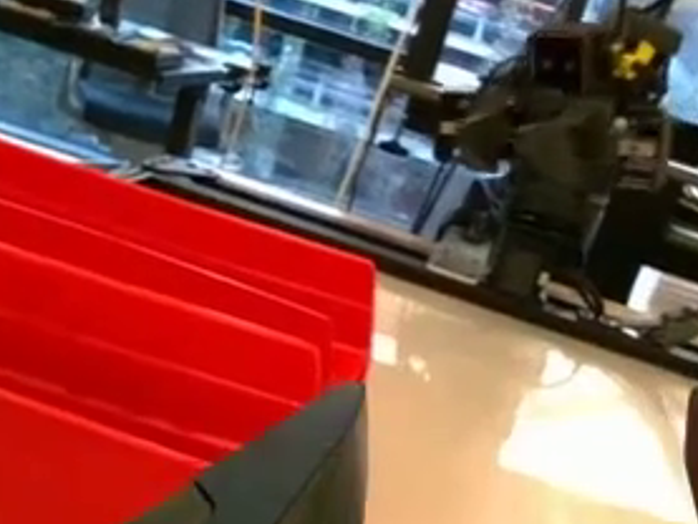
Operator: depth of point (452, 495)
Robot: 42.2 cm
Operator: depth of point (495, 515)
Robot: 41.4 cm
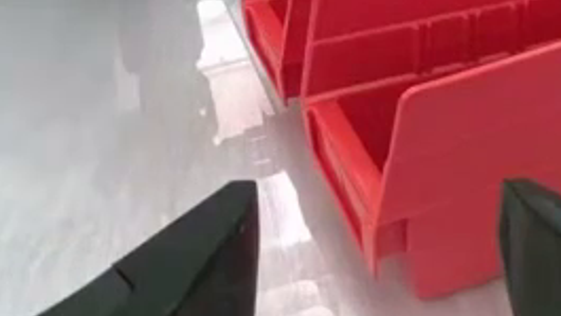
Operator: depth of point (225, 62)
Robot: 43.3 cm
Operator: depth of point (178, 136)
Robot: 37.1 cm
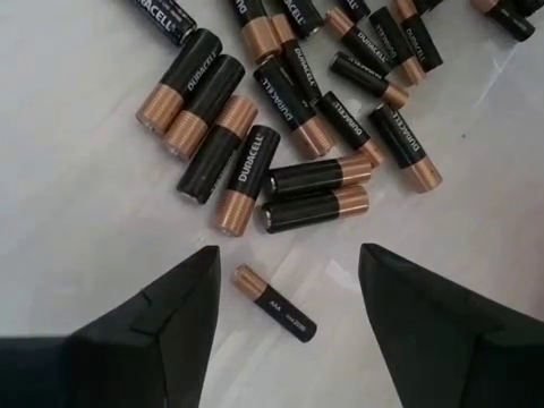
Operator: depth of point (286, 164)
Robot: 17.2 cm
Operator: depth of the small thin battery at pixel (275, 303)
Robot: 15.6 cm
